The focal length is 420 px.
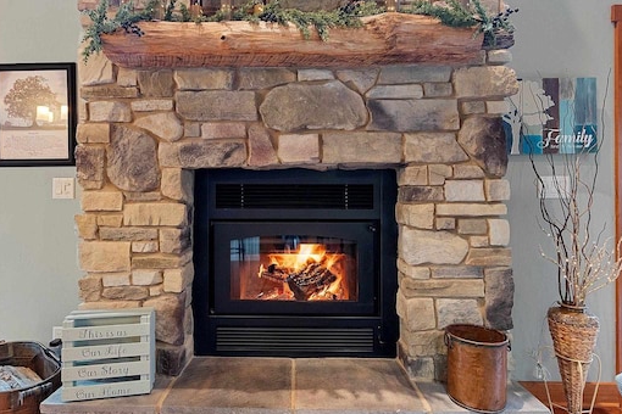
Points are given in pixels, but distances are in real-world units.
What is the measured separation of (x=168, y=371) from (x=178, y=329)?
0.62ft

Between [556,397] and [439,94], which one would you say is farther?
[556,397]

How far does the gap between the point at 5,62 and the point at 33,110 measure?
0.32 m

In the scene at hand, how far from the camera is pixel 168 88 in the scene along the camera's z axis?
71.4 inches

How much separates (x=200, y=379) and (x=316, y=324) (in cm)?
60

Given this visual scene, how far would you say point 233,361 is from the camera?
6.77 ft

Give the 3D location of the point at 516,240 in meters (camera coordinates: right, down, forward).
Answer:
(1.11, 0.18, 2.37)

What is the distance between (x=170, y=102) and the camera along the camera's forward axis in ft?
5.95

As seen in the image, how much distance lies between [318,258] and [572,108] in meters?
1.58

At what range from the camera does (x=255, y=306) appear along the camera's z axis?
2117 mm

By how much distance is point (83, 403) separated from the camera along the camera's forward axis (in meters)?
1.65

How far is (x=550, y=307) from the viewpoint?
7.64 feet

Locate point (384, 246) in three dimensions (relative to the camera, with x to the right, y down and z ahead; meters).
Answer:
(0.36, 0.19, 2.10)

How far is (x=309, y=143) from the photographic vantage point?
184cm

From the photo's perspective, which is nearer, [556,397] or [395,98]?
[395,98]

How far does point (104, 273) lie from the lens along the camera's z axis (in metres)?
1.83

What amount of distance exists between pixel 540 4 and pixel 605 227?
4.13 ft

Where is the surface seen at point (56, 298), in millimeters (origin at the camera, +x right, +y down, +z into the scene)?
(-1457, 526, 2365)

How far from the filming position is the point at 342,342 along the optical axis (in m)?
2.12

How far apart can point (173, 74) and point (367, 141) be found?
0.90 metres

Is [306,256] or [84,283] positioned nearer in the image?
[84,283]
